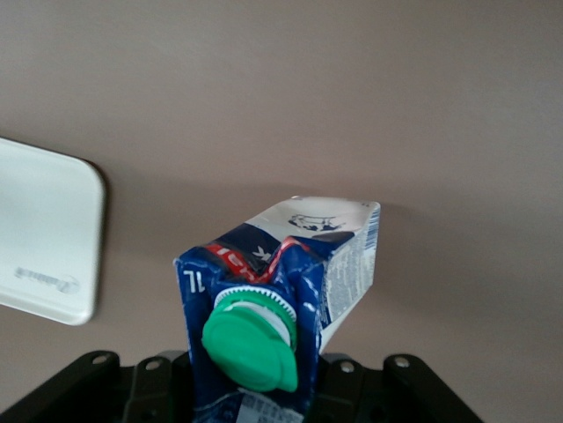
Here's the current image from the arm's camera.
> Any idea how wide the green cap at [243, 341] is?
I'd say 3.0 cm.
